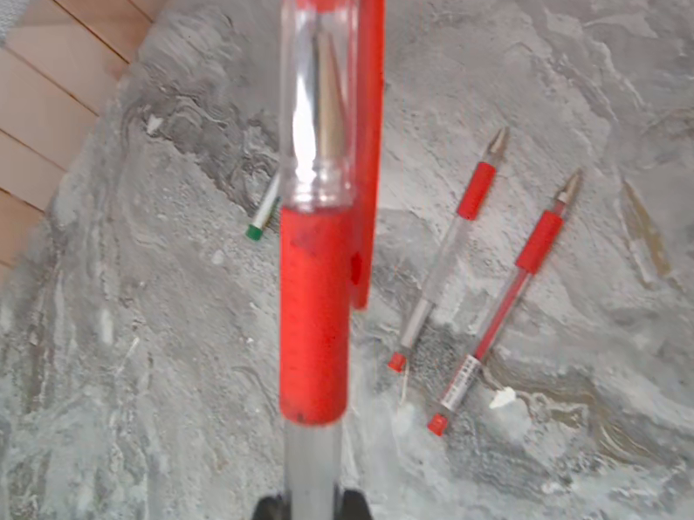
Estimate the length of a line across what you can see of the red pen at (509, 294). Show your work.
Actual size ≈ 13.9 cm
Edges: (431, 431), (581, 171)
Size in the image = √((581 − 431)² + (431 − 171)²) = 300 px
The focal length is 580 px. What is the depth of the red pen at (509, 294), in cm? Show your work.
Distance from the camera = focal length × actual size ÷ size in the image = 580 × 13.9 ÷ 300 = 26.9 cm
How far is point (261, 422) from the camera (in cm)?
33.6
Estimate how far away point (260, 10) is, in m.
0.520
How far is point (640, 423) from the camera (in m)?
0.234
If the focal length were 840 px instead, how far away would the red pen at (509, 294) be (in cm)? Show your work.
Distance from the camera = focal length × actual size ÷ size in the image = 840 × 13.9 ÷ 300 = 38.9 cm
